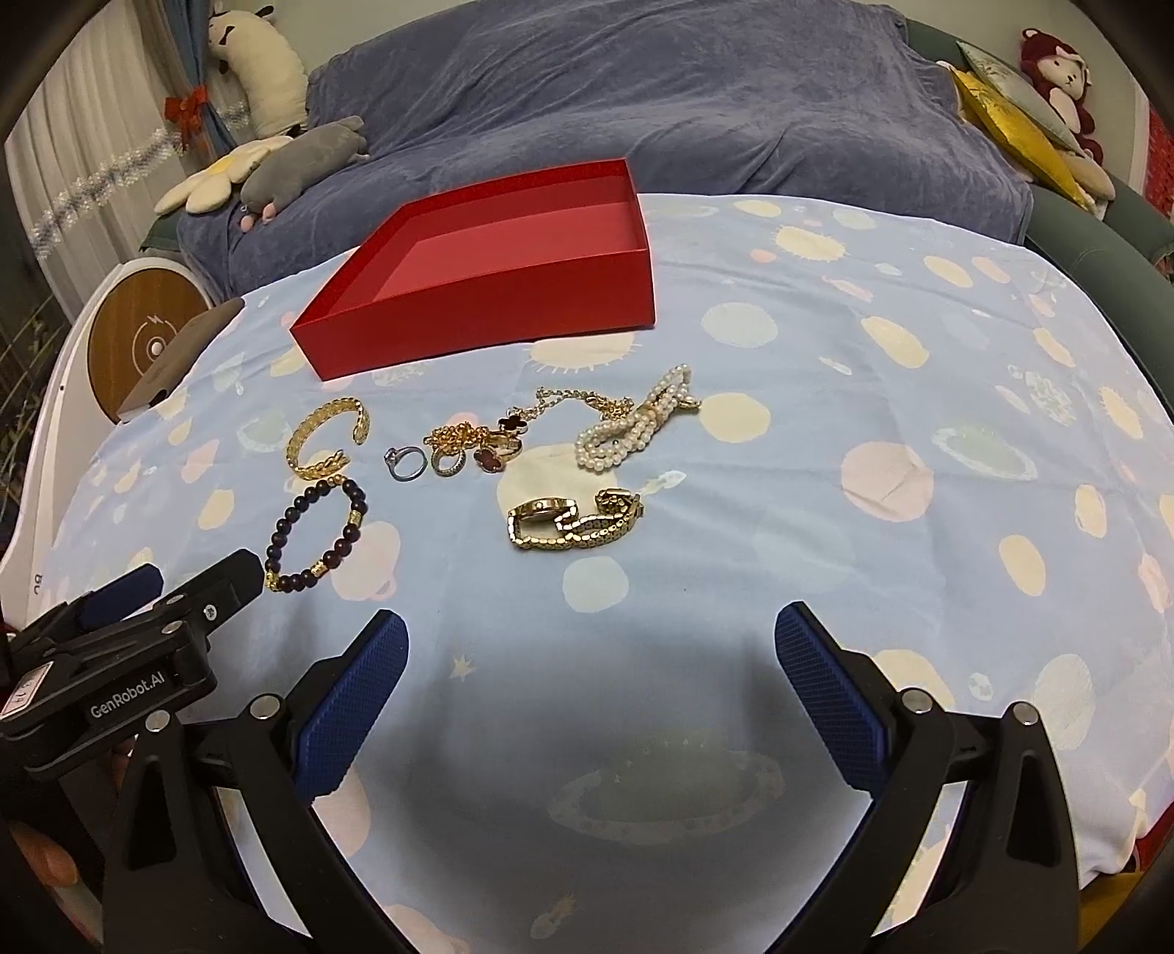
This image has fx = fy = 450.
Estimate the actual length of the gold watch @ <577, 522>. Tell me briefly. 5.4 centimetres or so.
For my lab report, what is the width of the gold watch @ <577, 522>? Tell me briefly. I'd put it at 1.9 centimetres.
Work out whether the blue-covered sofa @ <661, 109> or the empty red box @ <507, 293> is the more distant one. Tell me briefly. I think the blue-covered sofa.
